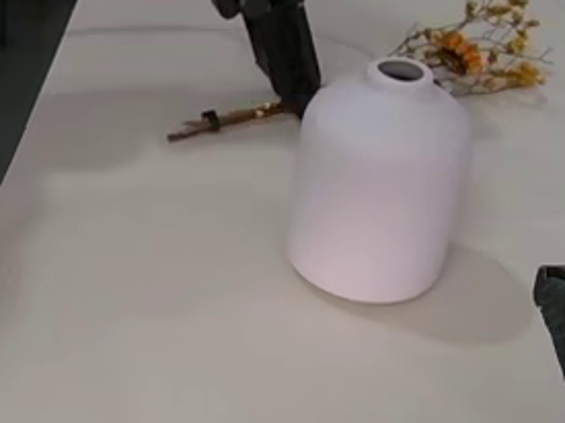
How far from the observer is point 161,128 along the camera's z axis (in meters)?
0.470

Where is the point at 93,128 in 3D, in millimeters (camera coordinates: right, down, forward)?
(-109, -48, 462)

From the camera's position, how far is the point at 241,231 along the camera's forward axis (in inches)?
15.70

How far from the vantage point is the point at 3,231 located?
37.8 cm

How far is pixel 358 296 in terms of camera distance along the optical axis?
1.123 feet

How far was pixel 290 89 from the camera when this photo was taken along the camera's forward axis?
44.1cm

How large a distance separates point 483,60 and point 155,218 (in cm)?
26.9

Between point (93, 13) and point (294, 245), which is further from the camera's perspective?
point (93, 13)

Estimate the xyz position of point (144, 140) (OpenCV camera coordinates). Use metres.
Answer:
(-0.079, -0.040, 0.458)

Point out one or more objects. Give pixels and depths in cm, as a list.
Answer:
- tall vase (383, 196): 31.9 cm

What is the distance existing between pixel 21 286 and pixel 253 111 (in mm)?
181

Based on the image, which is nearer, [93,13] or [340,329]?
[340,329]

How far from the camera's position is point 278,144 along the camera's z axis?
469mm

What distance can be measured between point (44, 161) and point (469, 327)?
0.234 meters

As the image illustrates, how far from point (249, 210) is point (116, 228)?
0.226 ft

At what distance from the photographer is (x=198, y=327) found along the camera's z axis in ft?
1.120

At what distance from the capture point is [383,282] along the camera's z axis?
13.42 inches
